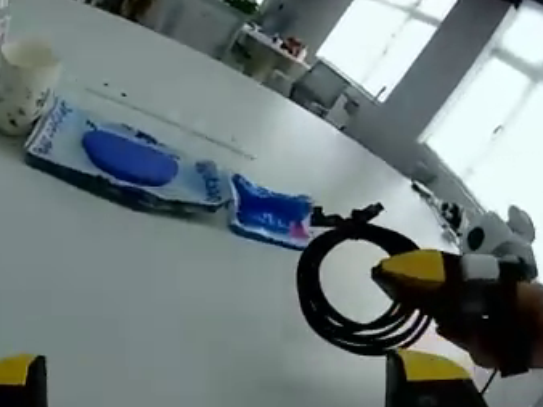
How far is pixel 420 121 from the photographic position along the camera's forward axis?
2.734 metres

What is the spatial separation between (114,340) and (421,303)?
213 millimetres

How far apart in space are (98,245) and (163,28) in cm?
156.0

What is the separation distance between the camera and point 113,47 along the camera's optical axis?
58.8 centimetres

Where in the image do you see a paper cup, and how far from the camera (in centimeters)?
(24,89), 22.5 centimeters

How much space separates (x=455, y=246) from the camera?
3.847 ft

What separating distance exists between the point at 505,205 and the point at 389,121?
1389mm

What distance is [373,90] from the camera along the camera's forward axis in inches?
133.38

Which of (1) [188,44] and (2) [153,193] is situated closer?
(2) [153,193]

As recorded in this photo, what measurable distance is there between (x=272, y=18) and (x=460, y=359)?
20.604ft

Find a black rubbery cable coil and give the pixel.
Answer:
(351, 293)

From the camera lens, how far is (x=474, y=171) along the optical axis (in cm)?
226.0

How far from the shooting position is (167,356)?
0.206 m

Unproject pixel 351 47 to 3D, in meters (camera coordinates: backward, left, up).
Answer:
(-3.863, -1.053, 1.929)

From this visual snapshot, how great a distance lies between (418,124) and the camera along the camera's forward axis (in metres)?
2.740

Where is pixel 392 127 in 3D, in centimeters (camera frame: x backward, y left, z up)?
(-296.6, -114.4, 69.2)

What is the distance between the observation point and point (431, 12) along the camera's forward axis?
2.933 m

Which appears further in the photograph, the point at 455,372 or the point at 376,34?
the point at 376,34

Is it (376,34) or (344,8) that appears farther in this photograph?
(344,8)
